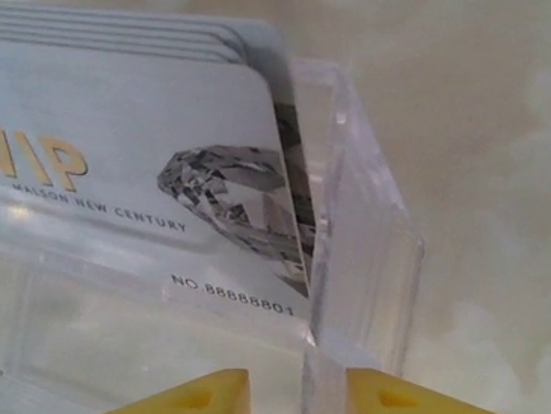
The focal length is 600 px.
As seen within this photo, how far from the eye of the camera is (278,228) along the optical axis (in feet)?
0.30

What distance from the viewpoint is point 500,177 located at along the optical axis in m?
0.12

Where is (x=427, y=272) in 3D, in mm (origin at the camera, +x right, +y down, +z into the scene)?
(33, 14, 128)

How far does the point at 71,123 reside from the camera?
0.09 metres

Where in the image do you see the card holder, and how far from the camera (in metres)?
[361, 244], 0.129 metres

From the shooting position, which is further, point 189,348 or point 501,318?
point 189,348

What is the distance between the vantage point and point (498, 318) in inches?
4.83

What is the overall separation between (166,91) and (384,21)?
0.237 ft

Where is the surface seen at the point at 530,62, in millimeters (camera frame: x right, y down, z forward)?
(53, -30, 120)

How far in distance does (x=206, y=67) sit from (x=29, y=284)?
0.12 m

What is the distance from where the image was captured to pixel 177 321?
15.3 centimetres

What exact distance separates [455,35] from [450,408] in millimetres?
82

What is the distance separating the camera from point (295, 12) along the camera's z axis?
0.14m

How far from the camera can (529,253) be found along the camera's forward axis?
0.12 metres

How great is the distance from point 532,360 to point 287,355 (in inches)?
2.11

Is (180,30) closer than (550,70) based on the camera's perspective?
Yes

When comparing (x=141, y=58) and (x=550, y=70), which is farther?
(x=550, y=70)

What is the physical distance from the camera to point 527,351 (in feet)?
0.40
